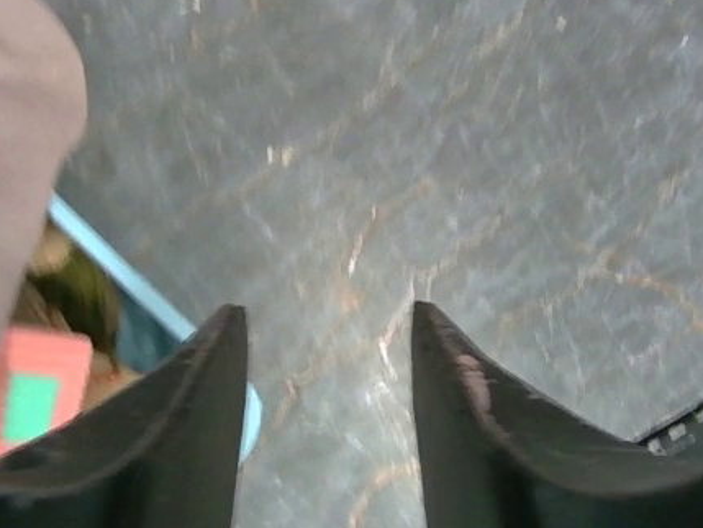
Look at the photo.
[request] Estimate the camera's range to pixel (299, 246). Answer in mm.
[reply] about 328mm
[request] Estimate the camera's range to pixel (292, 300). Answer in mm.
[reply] about 329mm
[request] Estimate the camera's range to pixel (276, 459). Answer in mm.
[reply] about 331mm
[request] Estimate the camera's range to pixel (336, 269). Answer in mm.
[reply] about 334mm
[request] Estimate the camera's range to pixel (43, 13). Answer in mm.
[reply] about 210mm
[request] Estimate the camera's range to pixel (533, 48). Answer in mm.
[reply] about 360mm
